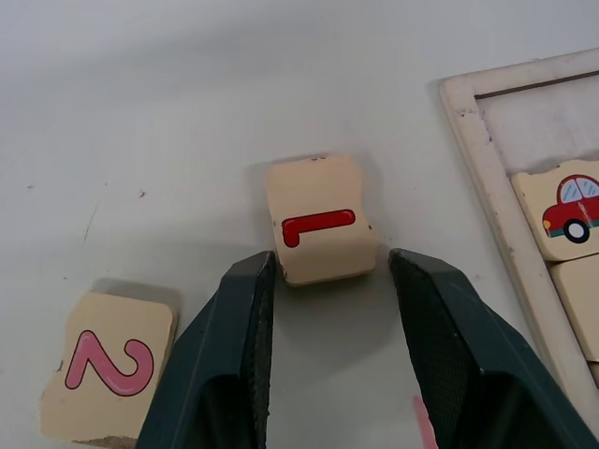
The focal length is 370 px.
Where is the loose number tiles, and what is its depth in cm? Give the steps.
Location: (320, 220)
Edge pixels: (273, 227), (363, 212)
Apparent span = sqrt((363 - 273)^2 + (227 - 212)^2) = 91 px
Physical span: about 2.5 cm
Distance = focal length * physical span / apparent span = 370 * 2.5 / 91 = 10.2 cm
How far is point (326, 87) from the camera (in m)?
0.121
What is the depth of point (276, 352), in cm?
9.7
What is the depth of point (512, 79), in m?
0.118
